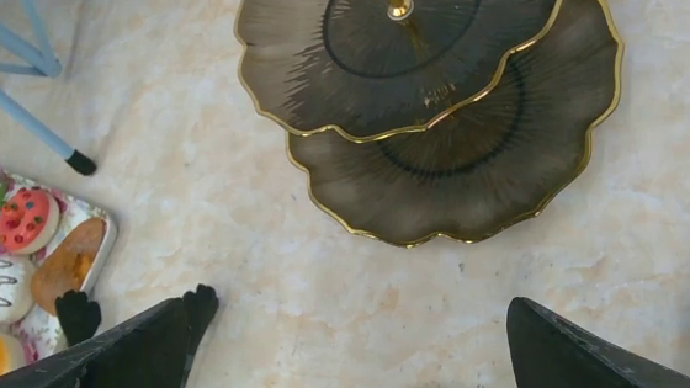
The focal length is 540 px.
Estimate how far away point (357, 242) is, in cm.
41.7
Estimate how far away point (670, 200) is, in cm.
34.2
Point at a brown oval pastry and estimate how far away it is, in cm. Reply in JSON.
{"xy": [65, 267], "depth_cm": 49.6}
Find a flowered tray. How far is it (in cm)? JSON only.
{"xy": [36, 329], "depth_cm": 51.1}
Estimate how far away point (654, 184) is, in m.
0.35
